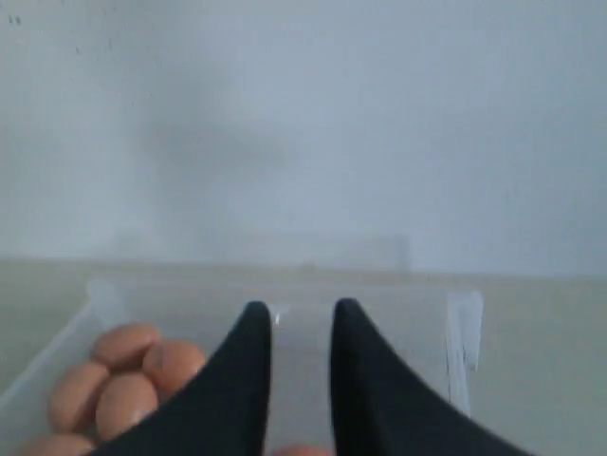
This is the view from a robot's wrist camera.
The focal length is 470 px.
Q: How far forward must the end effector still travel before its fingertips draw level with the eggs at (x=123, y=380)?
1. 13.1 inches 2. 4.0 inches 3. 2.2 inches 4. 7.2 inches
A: 4.
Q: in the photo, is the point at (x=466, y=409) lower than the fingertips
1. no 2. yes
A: 2.
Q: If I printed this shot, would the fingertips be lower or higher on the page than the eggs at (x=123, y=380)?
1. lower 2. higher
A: 2.
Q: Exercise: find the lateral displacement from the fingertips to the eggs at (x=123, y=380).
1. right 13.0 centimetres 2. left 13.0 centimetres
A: 2.
